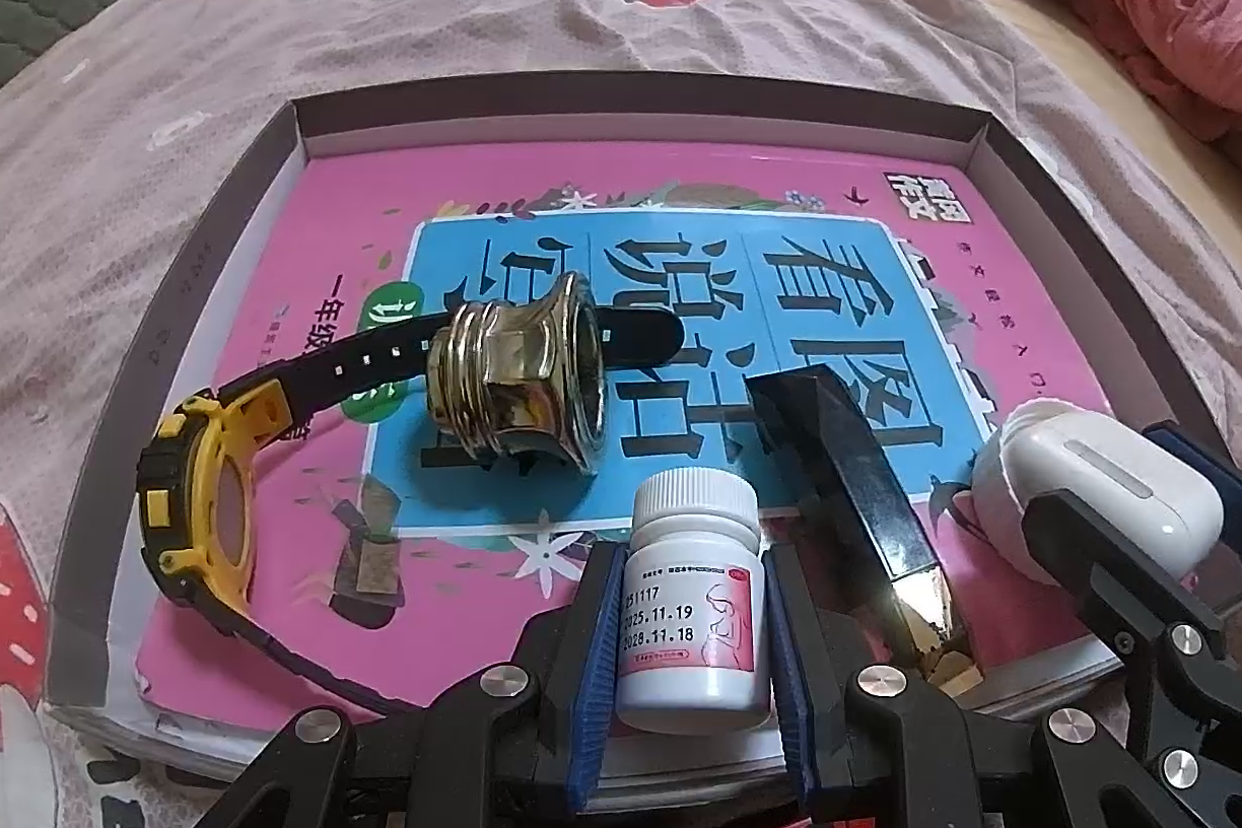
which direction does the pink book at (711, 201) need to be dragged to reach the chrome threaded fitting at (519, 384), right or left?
left

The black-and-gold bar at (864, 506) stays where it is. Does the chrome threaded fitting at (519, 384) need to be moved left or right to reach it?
right

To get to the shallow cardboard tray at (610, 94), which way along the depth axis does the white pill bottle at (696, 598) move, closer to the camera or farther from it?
farther

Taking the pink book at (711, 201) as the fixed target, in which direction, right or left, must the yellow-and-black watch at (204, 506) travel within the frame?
right

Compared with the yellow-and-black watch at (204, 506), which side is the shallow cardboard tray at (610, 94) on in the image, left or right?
right

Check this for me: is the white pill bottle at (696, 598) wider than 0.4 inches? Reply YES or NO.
YES

